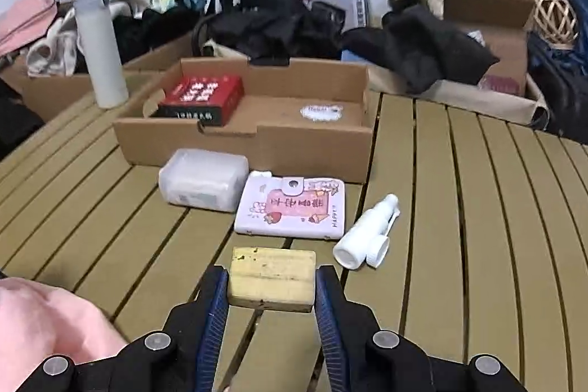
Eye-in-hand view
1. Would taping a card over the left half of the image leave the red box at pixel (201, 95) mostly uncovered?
No
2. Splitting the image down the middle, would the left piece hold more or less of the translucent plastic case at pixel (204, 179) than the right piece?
More
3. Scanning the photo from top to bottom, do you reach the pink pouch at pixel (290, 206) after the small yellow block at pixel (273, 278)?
No
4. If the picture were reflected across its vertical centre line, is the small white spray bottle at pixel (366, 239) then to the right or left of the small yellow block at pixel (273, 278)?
Left
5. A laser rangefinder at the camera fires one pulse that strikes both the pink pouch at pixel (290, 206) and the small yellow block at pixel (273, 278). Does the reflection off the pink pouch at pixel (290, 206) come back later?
Yes
